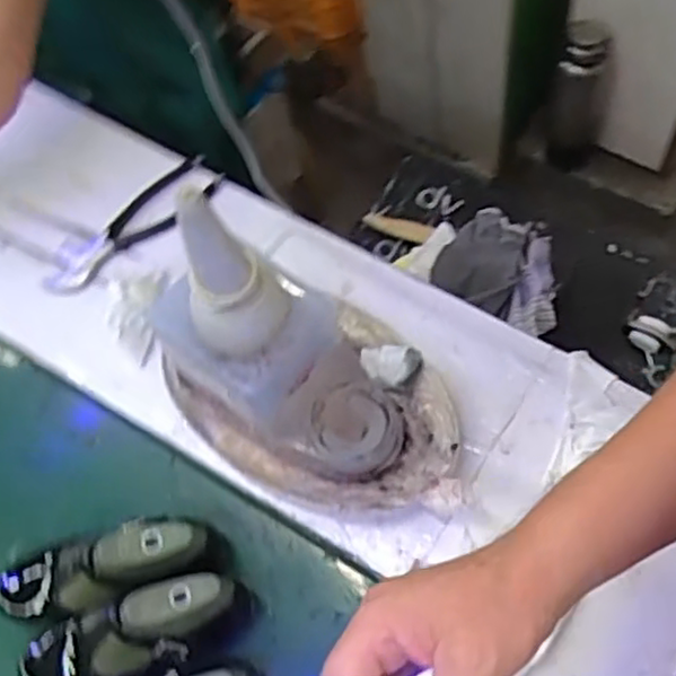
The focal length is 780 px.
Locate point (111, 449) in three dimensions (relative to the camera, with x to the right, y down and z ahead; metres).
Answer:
(-0.219, 0.110, 0.772)

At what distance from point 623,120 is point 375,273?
930mm

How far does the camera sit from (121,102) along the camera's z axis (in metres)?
1.02

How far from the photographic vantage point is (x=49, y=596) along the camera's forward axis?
678 mm

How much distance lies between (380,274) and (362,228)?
18.1 centimetres

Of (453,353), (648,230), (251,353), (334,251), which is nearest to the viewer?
(251,353)

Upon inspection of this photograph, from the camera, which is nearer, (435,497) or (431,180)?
(435,497)

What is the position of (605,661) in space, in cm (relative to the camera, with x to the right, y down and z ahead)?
(20.7, 25.1, 56.8)

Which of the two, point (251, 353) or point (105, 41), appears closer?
point (251, 353)

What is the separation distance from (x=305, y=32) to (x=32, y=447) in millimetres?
1250

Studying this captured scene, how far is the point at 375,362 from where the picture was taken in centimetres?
67.3

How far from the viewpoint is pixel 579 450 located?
626 mm

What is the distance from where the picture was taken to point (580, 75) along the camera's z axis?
1362mm

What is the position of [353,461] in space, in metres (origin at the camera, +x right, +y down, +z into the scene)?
(0.013, 0.101, 0.629)

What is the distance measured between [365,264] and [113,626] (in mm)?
385

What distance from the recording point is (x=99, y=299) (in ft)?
2.51

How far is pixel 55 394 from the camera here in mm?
786

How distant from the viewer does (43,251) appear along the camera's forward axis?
2.685 ft

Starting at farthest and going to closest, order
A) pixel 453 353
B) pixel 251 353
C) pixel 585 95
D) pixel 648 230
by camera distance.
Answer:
pixel 648 230
pixel 585 95
pixel 453 353
pixel 251 353

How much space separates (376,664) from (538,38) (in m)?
1.20

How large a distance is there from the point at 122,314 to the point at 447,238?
354mm

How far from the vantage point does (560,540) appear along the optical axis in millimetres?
366

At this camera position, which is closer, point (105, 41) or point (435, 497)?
point (435, 497)
